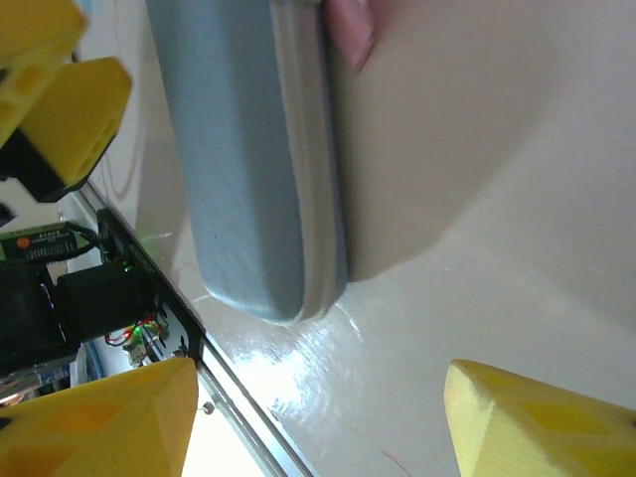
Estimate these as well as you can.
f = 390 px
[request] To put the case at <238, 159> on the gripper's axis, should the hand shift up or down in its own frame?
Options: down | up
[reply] up
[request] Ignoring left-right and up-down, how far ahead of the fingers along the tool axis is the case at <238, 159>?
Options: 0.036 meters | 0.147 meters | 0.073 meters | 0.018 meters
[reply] 0.073 meters
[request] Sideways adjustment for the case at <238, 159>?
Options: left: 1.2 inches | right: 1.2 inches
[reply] left: 1.2 inches
